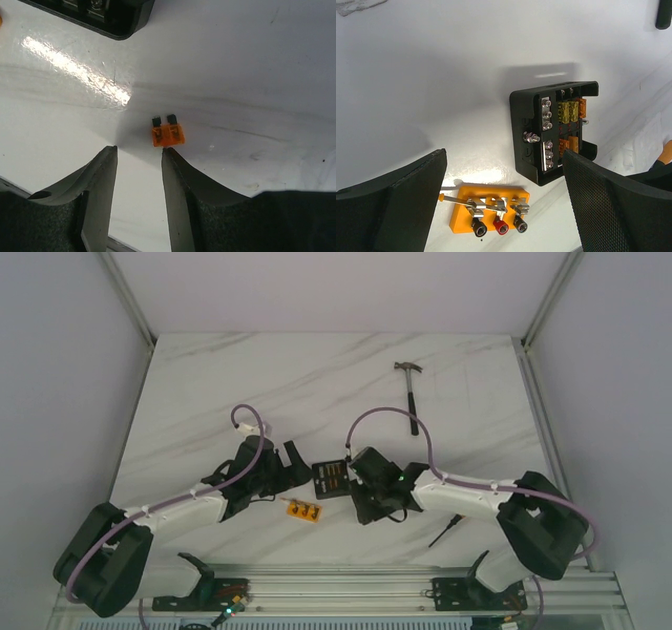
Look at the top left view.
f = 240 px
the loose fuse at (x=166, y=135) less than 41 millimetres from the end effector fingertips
Yes.

